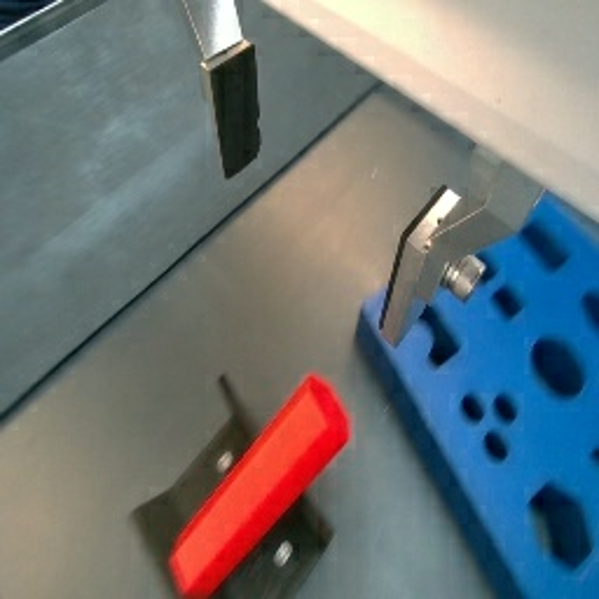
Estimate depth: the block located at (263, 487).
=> The range from the camera to the block located at (263, 487) is 23.8cm.
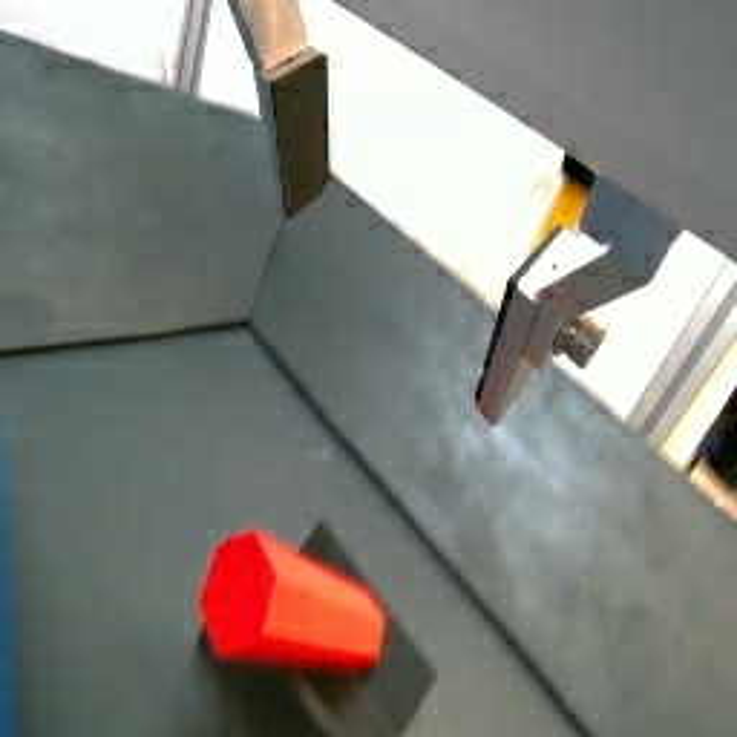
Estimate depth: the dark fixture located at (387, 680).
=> The range from the camera to the dark fixture located at (387, 680) is 31.0cm.
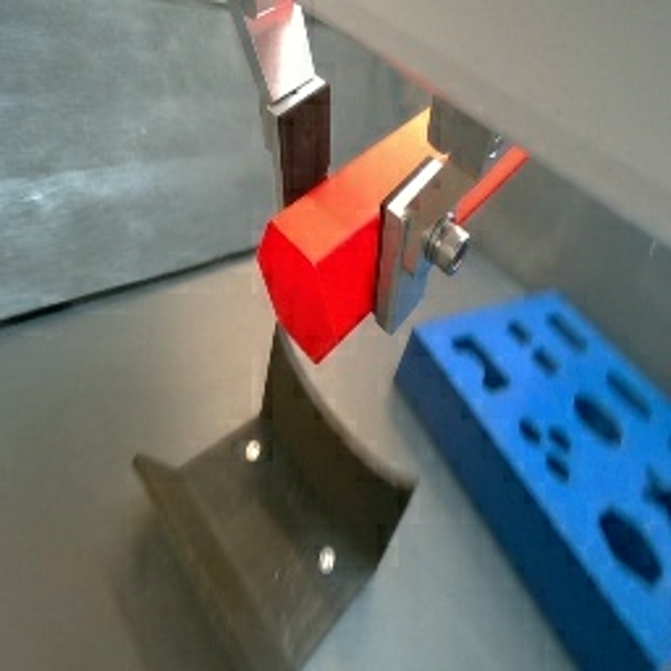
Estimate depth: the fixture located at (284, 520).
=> The range from the camera to the fixture located at (284, 520) is 26.7cm.
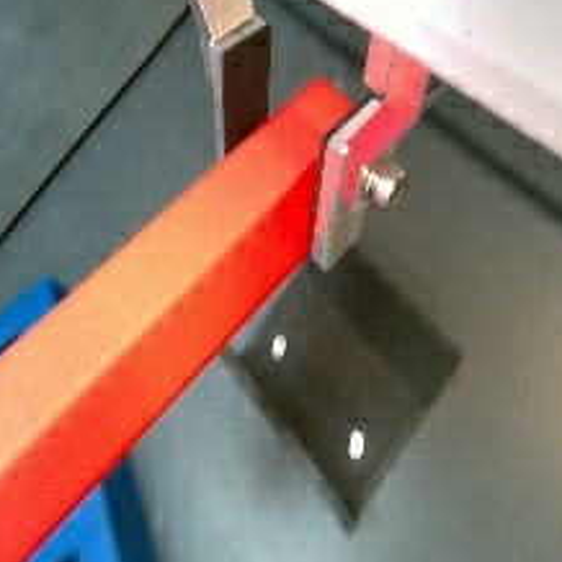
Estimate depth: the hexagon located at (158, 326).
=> The range from the camera to the hexagon located at (158, 326) is 11.0cm.
